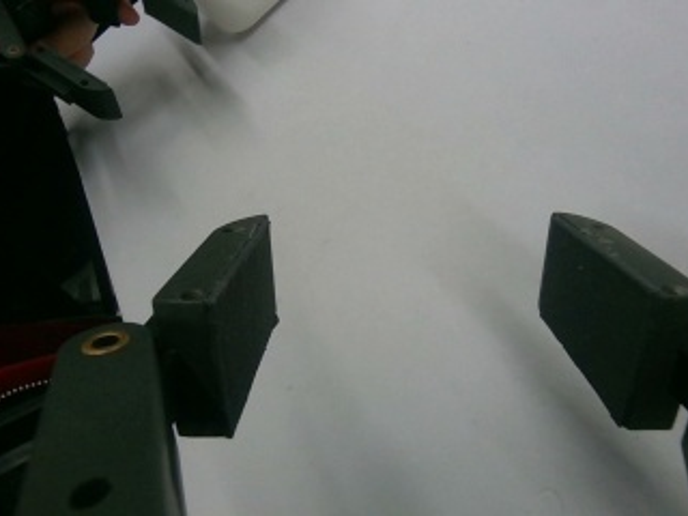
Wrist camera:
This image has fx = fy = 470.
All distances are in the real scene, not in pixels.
From the point at 317,166 to the point at 213,306 it is 16.3cm.
The camera is separated from the point at 306,188 by 22.4cm.
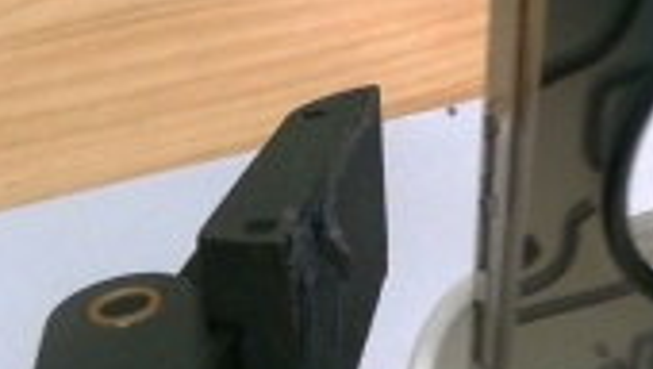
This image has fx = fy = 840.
From the point at 604,363 to the point at 220,28 it is 19.0cm.
The camera is separated from the point at 220,28 by 27.6cm.
